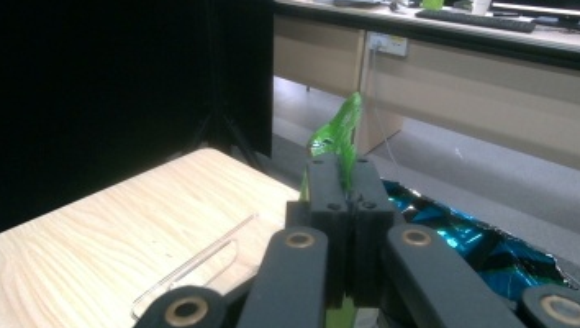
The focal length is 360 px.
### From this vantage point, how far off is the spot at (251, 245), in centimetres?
38.5 centimetres

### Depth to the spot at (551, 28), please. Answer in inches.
52.8 inches

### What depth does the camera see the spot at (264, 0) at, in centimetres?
122.7 centimetres

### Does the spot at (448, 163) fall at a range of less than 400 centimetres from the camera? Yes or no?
Yes

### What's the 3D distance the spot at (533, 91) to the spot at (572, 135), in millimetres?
205 millimetres

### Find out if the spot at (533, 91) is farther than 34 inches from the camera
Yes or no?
Yes

